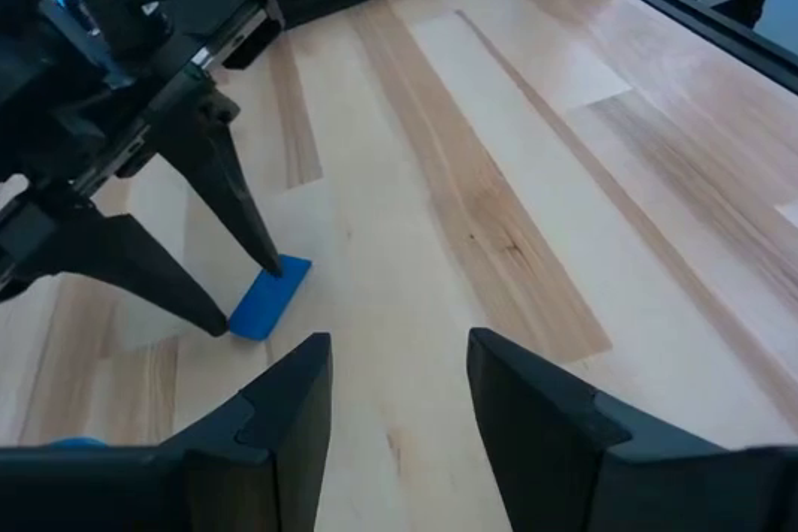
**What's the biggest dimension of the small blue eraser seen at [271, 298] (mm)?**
The real-world length of the small blue eraser seen at [271, 298] comes to approximately 47 mm.

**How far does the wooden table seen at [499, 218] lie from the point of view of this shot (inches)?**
The distance from the camera to the wooden table seen at [499, 218] is 9.0 in.

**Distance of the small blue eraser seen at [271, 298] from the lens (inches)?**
Along the camera's viewing axis, the small blue eraser seen at [271, 298] is 9.1 in out.

